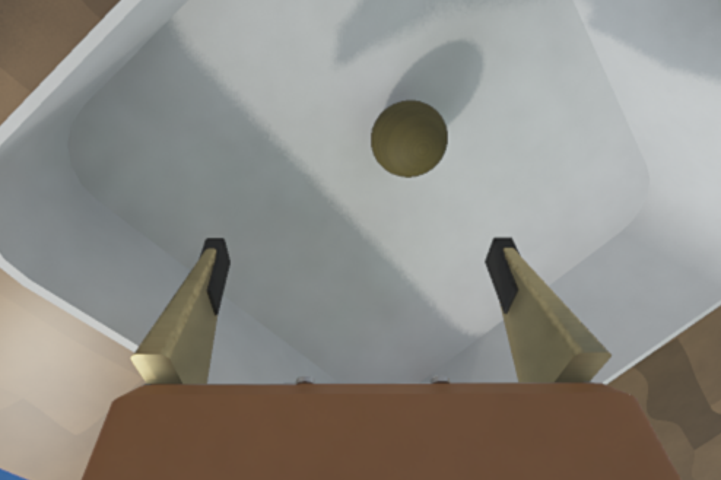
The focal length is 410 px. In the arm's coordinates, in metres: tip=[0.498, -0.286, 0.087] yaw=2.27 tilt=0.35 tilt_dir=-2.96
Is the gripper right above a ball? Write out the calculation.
Ball: pixel (409, 139)
Where the gripper would land: (323, 178)
Offset right in the picture ≈ 0.035 m
Offset up in the picture ≈ 0.031 m
Picture right, in the arm's axes = (cos(yaw), sin(yaw)) = (cos(2.27), sin(2.27)) = (-0.644, 0.765)
Picture up, in the arm's axes = (-sin(yaw), cos(yaw)) = (-0.765, -0.644)
Move = offset right × picture right + offset up × picture up = 0.035 × (-0.644, 0.765) + 0.031 × (-0.765, -0.644) = (-0.046, 0.007) m
Target = tip + move = (0.498, -0.286) + (-0.046, 0.007) = (0.452, -0.279) m
Distance to move = √((-0.046)² + 0.007²) = 0.047 m
Lined up (within 0.02 m)? 0.047 ≥ 0.02, so no
